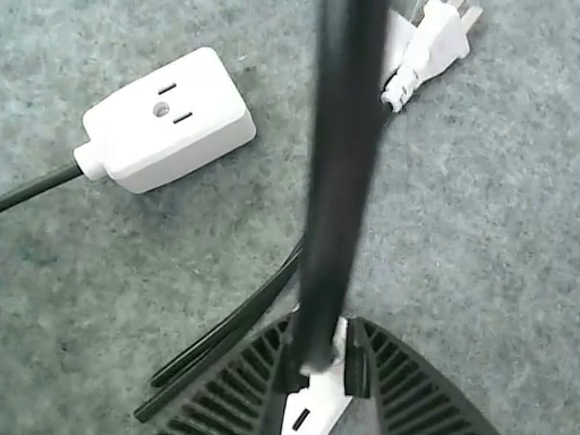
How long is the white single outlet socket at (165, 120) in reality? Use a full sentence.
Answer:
The real-world length of the white single outlet socket at (165, 120) comes to approximately 2.2 inches.
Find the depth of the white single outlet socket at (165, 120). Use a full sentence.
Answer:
Along the camera's viewing axis, the white single outlet socket at (165, 120) is 6.4 inches out.
